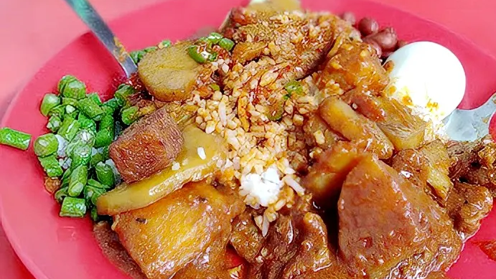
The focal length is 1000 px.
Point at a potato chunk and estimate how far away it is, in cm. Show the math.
Position in the image: (177, 229)
Opposite edges: (127, 252), (239, 201)
Apparent size = √((239 - 127)² + (252 - 201)²) = 123 px
True size ≈ 5.1 cm
Distance from the camera = focal length × true size / apparent size = 1000 × 5.1 / 123 = 41.5 cm
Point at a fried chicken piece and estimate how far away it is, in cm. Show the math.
Position in the image: (283, 38)
Opposite edges: (222, 31), (331, 44)
Apparent size = √((331 - 222)² + (44 - 31)²) = 110 px
True size ≈ 5.3 cm
Distance from the camera = focal length × true size / apparent size = 1000 × 5.3 / 110 = 48.2 cm
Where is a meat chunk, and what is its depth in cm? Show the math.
Position in the image: (392, 227)
Opposite edges: (347, 176), (434, 270)
Apparent size = √((434 - 347)² + (270 - 176)²) = 128 px
True size ≈ 5.3 cm
Distance from the camera = focal length × true size / apparent size = 1000 × 5.3 / 128 = 41.4 cm
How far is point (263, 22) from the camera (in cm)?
48.6
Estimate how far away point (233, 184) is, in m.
0.44
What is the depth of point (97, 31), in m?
0.50
